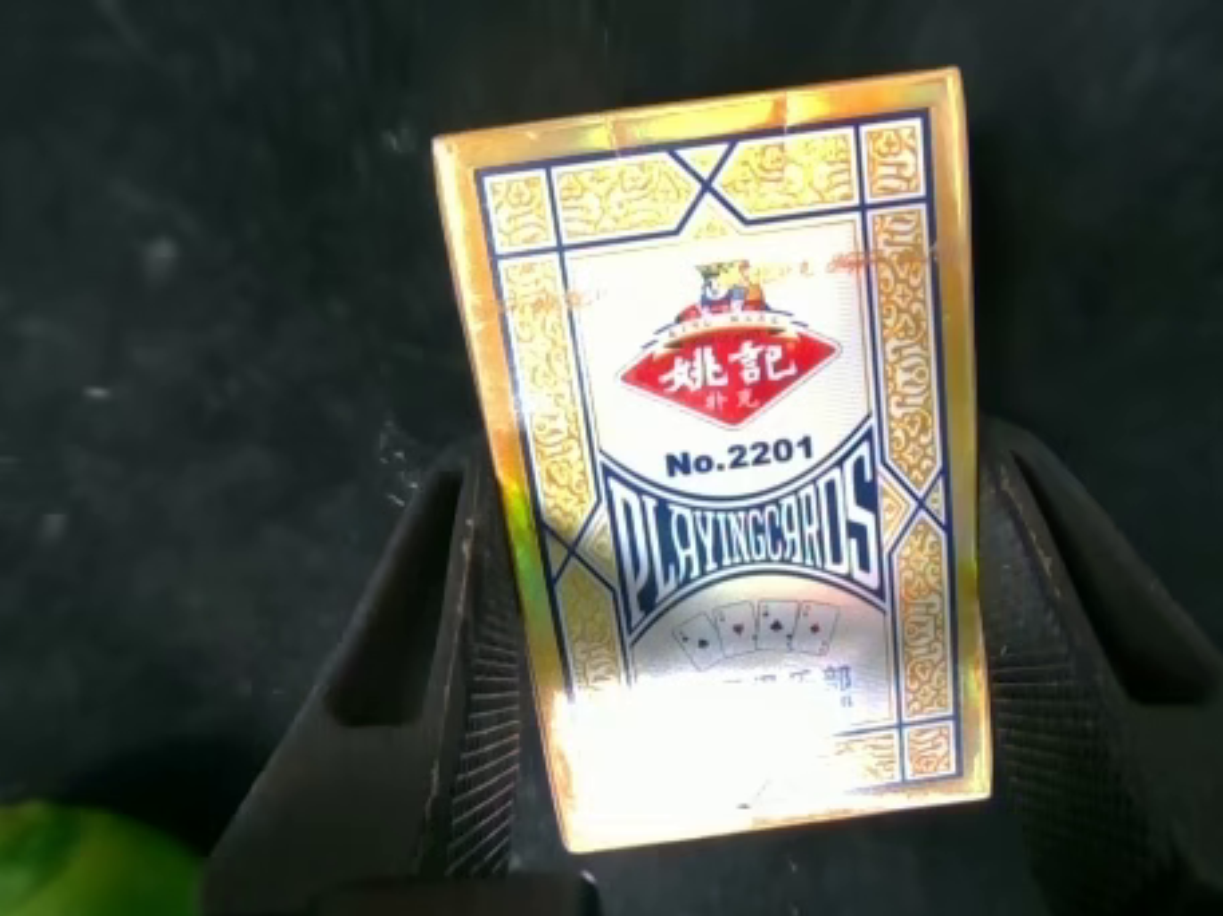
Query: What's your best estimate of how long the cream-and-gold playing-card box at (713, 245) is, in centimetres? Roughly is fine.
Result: Approximately 10 centimetres.
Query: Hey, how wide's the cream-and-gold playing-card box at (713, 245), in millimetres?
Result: Close to 62 millimetres.
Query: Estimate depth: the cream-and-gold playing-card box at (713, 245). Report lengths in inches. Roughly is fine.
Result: About 4 inches from the camera.
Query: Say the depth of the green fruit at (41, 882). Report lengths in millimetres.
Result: Approximately 111 millimetres.
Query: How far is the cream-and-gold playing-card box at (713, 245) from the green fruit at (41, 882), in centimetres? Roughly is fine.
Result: roughly 12 centimetres
